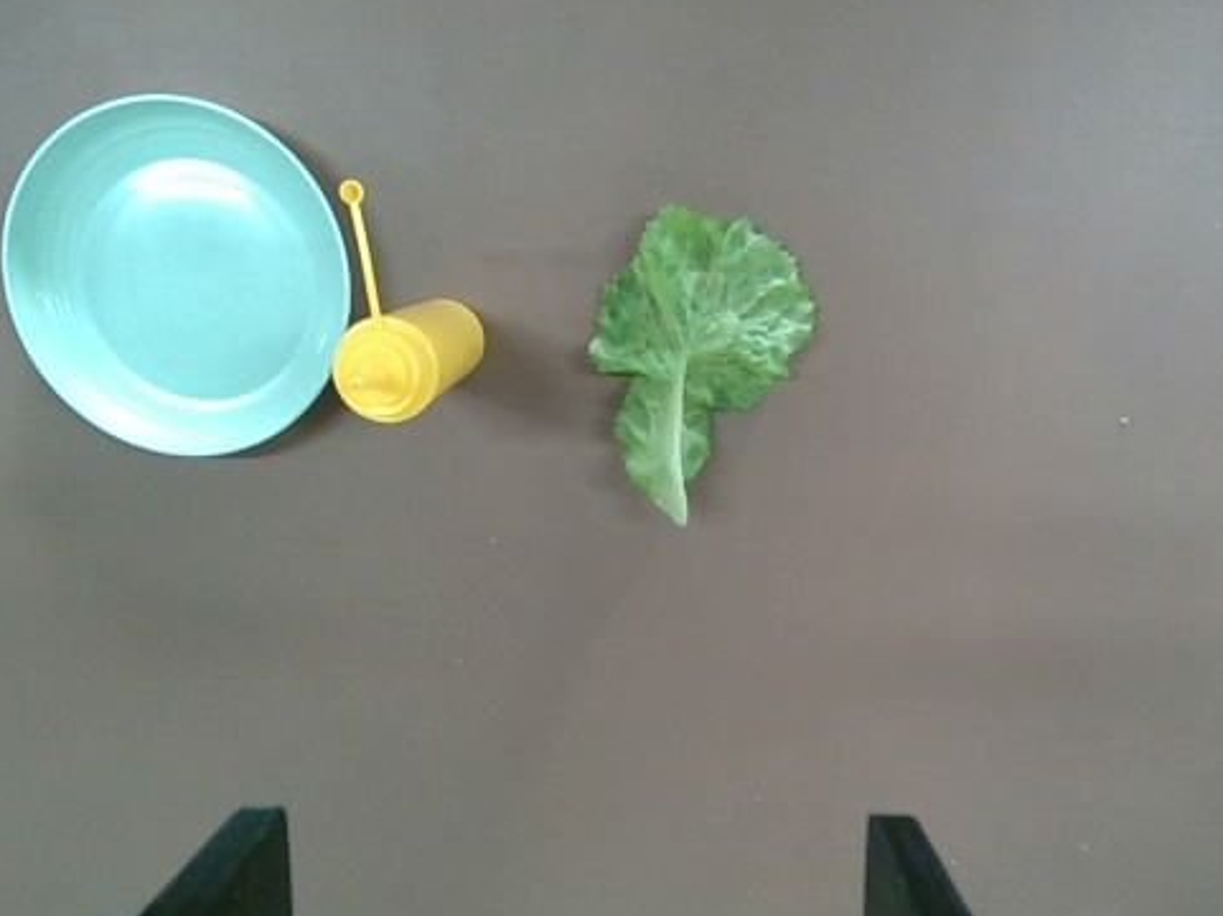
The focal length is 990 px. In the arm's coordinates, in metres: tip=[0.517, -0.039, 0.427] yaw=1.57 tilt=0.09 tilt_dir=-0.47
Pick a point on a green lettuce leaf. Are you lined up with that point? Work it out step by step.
Green lettuce leaf: at (705, 321)
Where the gripper would land: (654, 446)
Error right in the image ~ 0.029 m
Error up in the image ~ 0.069 m
Image right, in the arm's axes = (cos(yaw), sin(yaw)) = (cos(1.57), sin(1.57)) = (0.001, 1.000)
Image up, in the arm's axes = (-sin(yaw), cos(yaw)) = (-1.000, 0.001)
Move = error right * image right + error up * image up = 0.029 * (0.001, 1.000) + 0.069 * (-1.000, 0.001) = (-0.069, 0.029) m
Target = tip + move = (0.517, -0.039) + (-0.069, 0.029) = (0.448, -0.010) m
Distance to move = sqrt((-0.069)**2 + 0.029**2) = 0.075 m
Lined up (within 0.02 m)? 0.075 >= 0.02, so no
